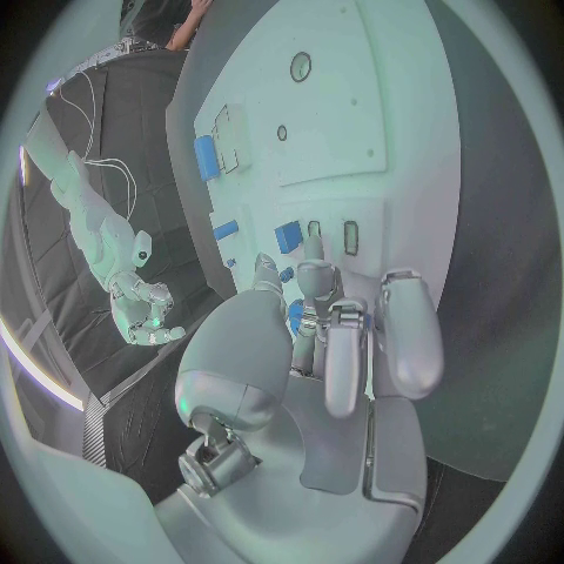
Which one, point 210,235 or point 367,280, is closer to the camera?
point 367,280

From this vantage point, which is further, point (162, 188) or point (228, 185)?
point (162, 188)

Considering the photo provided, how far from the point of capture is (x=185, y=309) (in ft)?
3.896

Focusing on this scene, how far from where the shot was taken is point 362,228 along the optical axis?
0.361ft

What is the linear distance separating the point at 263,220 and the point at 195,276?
1179mm

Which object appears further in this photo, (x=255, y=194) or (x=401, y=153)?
(x=255, y=194)

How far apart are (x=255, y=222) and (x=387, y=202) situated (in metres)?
0.170

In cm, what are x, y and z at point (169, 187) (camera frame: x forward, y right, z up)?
(78.5, -72.8, 49.5)

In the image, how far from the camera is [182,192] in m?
0.479

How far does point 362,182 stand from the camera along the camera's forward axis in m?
0.101

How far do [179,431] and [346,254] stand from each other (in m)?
0.992

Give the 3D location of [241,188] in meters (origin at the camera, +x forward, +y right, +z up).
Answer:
(0.209, -0.062, 0.111)

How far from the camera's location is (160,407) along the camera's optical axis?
68.5 cm

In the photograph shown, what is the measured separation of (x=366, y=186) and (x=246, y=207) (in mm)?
165

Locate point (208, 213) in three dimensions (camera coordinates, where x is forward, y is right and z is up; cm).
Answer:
(36.3, -19.3, 14.6)

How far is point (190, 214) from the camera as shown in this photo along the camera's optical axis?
0.500m

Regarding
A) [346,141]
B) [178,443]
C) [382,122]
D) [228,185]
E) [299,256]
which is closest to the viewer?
[382,122]

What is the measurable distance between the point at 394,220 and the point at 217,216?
292 mm

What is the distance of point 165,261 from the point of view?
0.896 meters

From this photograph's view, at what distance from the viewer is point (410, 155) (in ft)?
0.226

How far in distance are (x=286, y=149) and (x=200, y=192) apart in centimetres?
32.8

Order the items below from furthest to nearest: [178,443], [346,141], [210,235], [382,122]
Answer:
[178,443]
[210,235]
[346,141]
[382,122]

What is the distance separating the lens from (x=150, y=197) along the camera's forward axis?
711mm
